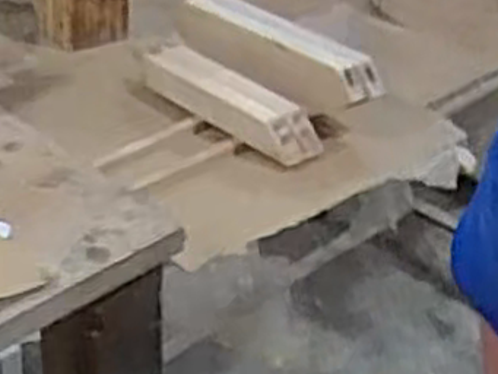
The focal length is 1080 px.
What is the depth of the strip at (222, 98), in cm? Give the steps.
Edge pixels: (145, 54), (321, 154)
True size ≈ 26.1 cm
Size in pixels = √((321 - 145)² + (154 - 54)²) = 202 px
Distance from the camera = focal length × true size / size in pixels = 1080 × 26.1 / 202 = 139.5 cm
